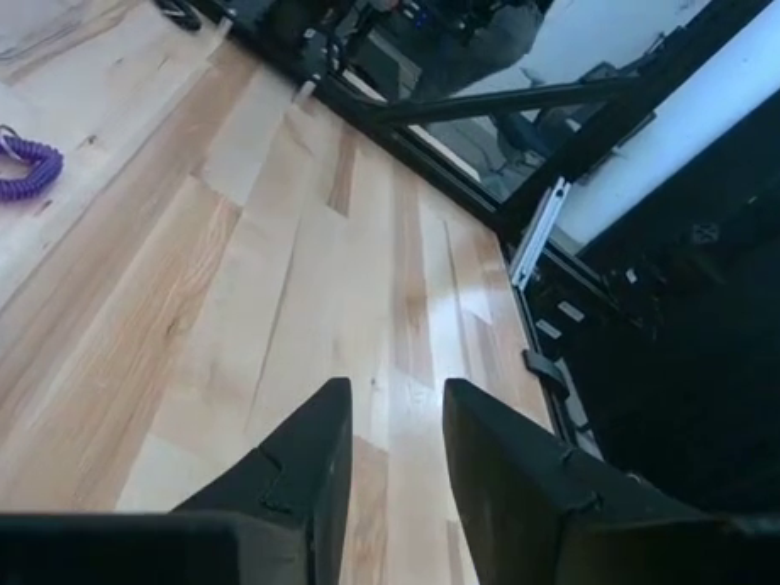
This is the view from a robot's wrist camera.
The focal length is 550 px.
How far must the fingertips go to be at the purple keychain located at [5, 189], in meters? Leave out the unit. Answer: 0.250
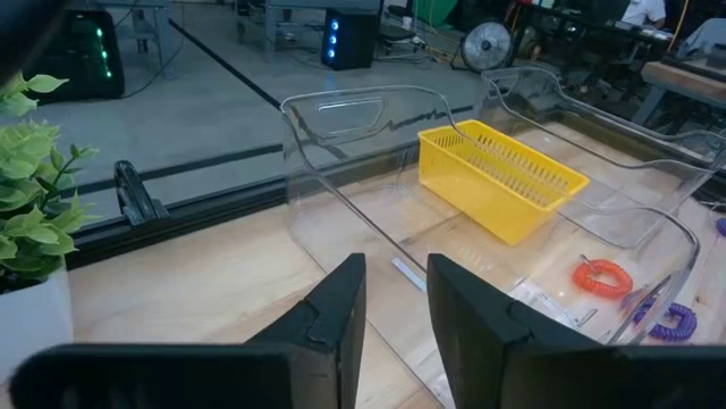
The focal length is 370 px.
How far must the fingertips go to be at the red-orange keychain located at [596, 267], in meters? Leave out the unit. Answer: 0.318
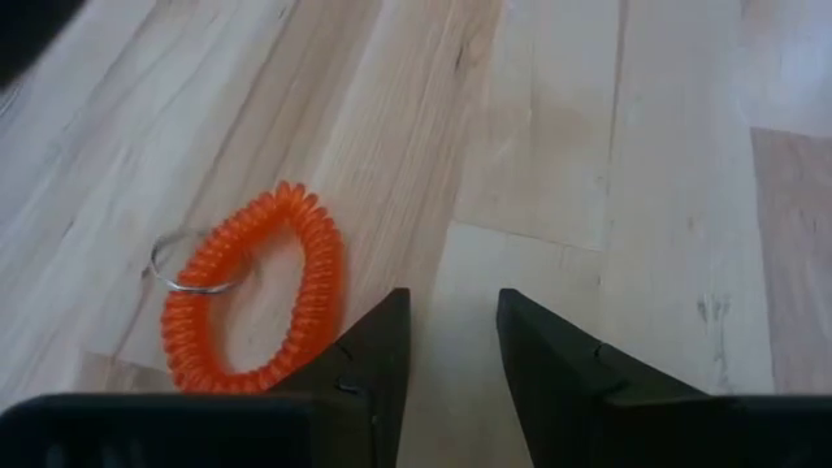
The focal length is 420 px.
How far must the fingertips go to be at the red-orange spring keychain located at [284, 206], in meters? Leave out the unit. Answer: 0.053
